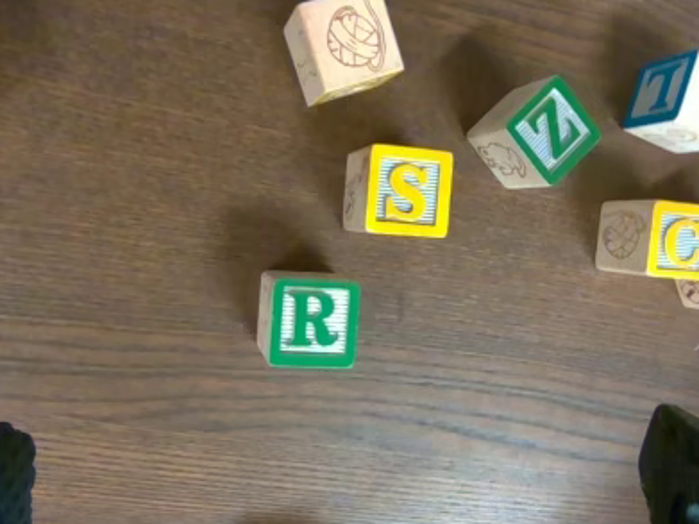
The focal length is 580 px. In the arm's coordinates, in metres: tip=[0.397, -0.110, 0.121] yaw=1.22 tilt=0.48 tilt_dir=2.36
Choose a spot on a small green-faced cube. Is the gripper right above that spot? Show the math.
Small green-faced cube: at (308, 301)
Going straight down, the gripper lands at: (242, 327)
Error right in the image ≈ 0.020 m
Error up in the image ≈ 0.014 m
Image right, in the arm's axes = (cos(yaw), sin(yaw)) = (cos(1.22), sin(1.22)) = (0.344, 0.939)
Image up, in the arm's axes = (-sin(yaw), cos(yaw)) = (-0.939, 0.344)
Move = error right × image right + error up × image up = 0.020 × (0.344, 0.939) + 0.014 × (-0.939, 0.344) = (-0.006, 0.024) m
Goal = tip + move = (0.397, -0.110) + (-0.006, 0.024) = (0.391, -0.086) m
Distance to move = √((-0.006)² + 0.024²) = 0.025 m
Lined up (within 0.02 m)? 0.025 ≥ 0.02, so no
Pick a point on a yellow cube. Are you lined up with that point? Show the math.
Yellow cube: at (399, 176)
Going straight down, the gripper lands at: (242, 327)
Error right in the image ≈ 0.051 m
Error up in the image ≈ 0.057 m
Image right, in the arm's axes = (cos(yaw), sin(yaw)) = (cos(1.22), sin(1.22)) = (0.344, 0.939)
Image up, in the arm's axes = (-sin(yaw), cos(yaw)) = (-0.939, 0.344)
Move = error right × image right + error up × image up = 0.051 × (0.344, 0.939) + 0.057 × (-0.939, 0.344) = (-0.036, 0.067) m
Goal = tip + move = (0.397, -0.110) + (-0.036, 0.067) = (0.361, -0.043) m
Distance to move = √((-0.036)² + 0.067²) = 0.076 m
Lined up (within 0.02 m)? 0.076 ≥ 0.02, so no
